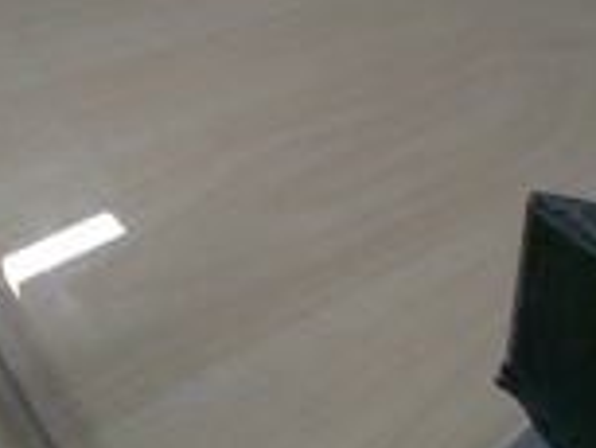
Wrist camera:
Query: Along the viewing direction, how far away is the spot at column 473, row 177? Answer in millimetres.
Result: Close to 227 mm.
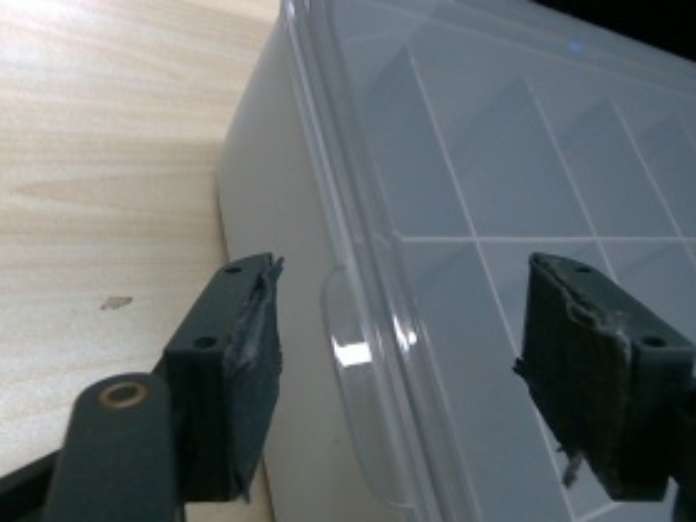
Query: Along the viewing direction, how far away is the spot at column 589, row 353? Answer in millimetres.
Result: Close to 72 mm.
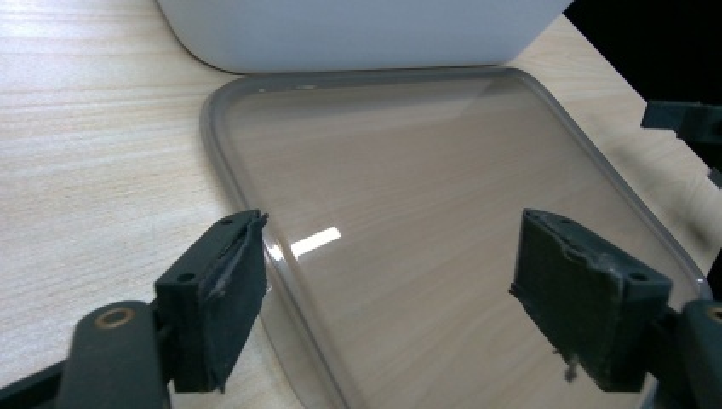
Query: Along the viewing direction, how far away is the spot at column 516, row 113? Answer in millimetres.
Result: Close to 307 mm.
